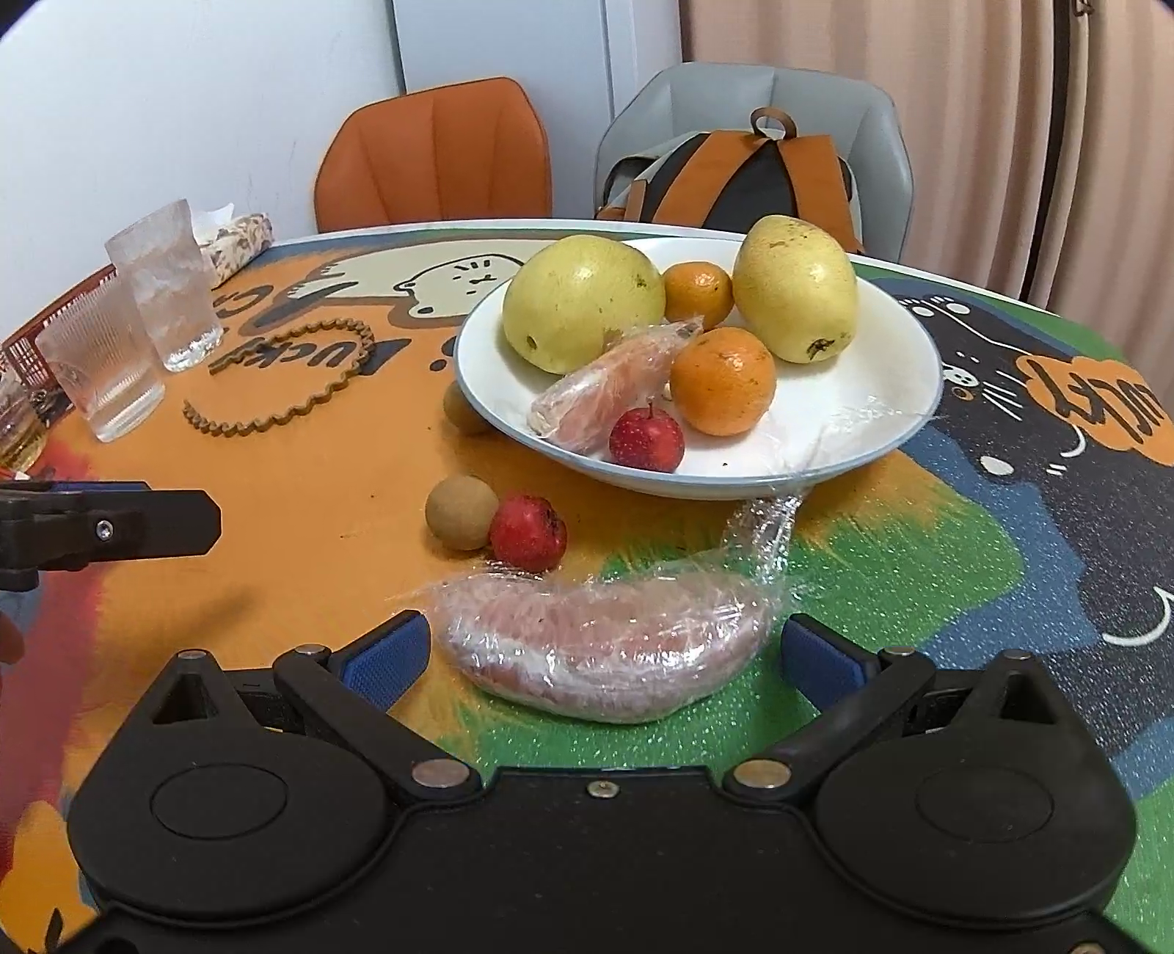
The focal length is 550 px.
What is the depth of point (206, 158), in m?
0.614
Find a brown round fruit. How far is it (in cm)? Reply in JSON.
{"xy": [459, 511], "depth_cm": 17.9}
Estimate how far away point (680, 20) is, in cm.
100.7
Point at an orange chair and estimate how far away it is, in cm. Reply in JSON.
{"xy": [434, 155], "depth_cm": 91.3}
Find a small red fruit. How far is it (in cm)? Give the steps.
Pixel: (646, 441)
Opposite edges: (610, 433), (684, 443)
Size in pixels = √((684 - 610)² + (443 - 433)²) = 75 px
Real size ≈ 2.6 cm
Distance from the camera = focal length × real size / size in pixels = 550 × 2.6 / 75 = 19.1 cm
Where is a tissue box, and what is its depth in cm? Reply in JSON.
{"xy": [235, 239], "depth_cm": 49.6}
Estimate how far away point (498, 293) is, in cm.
25.3
